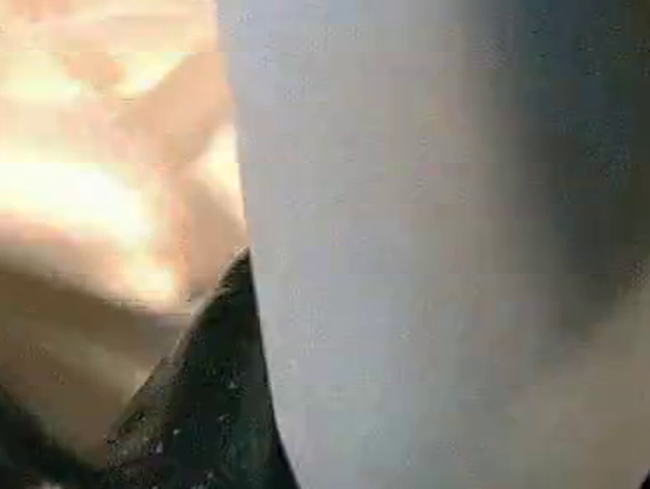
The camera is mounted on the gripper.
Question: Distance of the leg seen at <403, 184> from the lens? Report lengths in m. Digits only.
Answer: 0.048

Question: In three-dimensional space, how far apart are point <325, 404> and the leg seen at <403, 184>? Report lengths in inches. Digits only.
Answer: 1.1

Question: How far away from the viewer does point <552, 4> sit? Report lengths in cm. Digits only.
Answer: 3.8

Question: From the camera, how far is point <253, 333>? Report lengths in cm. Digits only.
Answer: 7.8

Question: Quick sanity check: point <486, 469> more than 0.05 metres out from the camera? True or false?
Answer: true

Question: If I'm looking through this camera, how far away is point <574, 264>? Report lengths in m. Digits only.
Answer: 0.049

